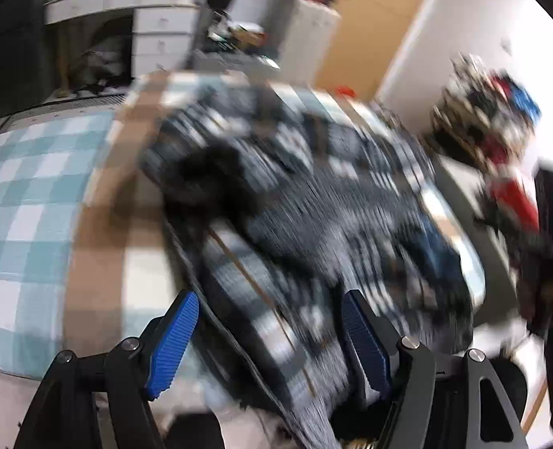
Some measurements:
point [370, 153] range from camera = 11.7 in
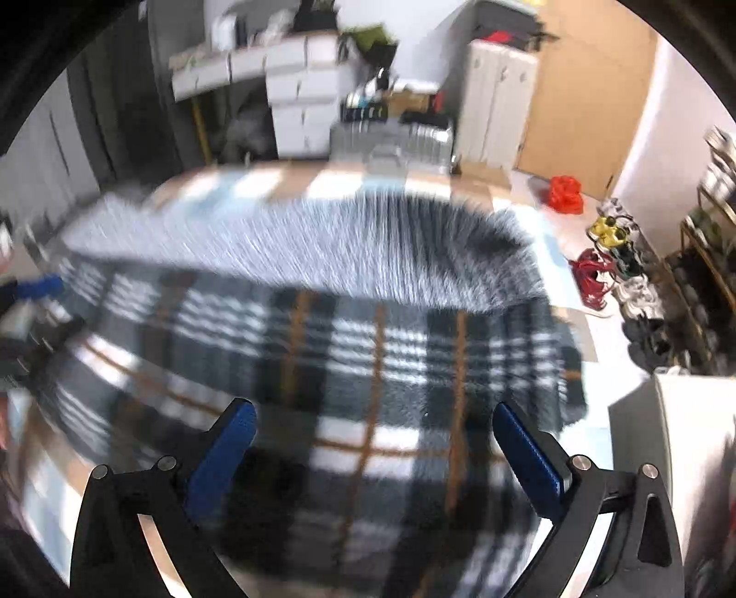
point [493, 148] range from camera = 38.2 in
